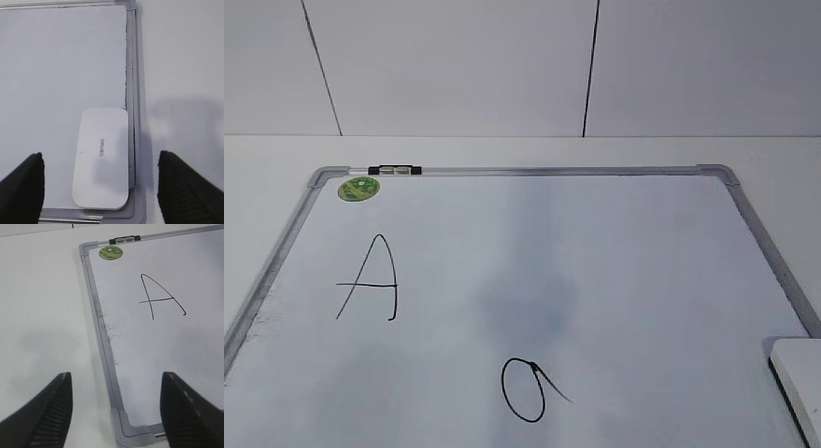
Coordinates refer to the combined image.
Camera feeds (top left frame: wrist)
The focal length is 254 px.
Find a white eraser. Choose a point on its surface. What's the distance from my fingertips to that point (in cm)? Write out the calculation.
Where the fingertips would meet: at (99, 168), depth ≈ 12.1 cm
White eraser: at (101, 158), depth ≈ 29.9 cm
Ahead = object depth - fingertip depth = 29.9 - 12.1 = 17.8 cm
Right of the fingertips ≈ 0.0 cm
Down from the fingertips ≈ 2.6 cm
Straight-line distance = √(ahead² + right² + down²) = √(17.8² + 0.0² + 2.6²) = 18.0 cm
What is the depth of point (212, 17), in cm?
51.3
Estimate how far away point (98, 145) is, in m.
0.309
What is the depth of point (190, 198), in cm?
8.4
